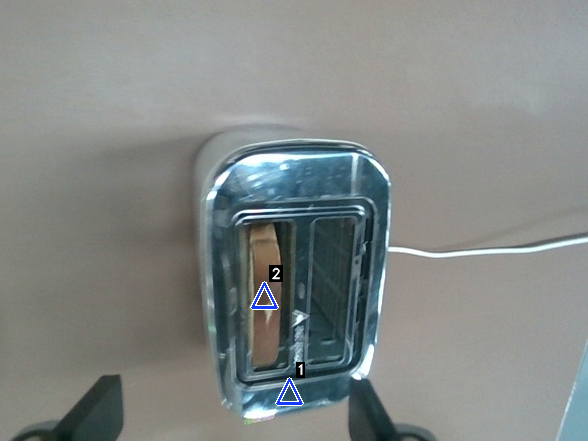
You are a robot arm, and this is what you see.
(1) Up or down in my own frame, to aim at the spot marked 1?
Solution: down
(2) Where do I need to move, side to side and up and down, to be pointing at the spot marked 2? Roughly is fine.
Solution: right 1 centimetre, up 0 centimetres
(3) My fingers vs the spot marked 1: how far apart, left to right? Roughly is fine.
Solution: right 3 centimetres
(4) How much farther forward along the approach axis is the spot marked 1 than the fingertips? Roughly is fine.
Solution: 19 centimetres
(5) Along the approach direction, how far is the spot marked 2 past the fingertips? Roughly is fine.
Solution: 15 centimetres
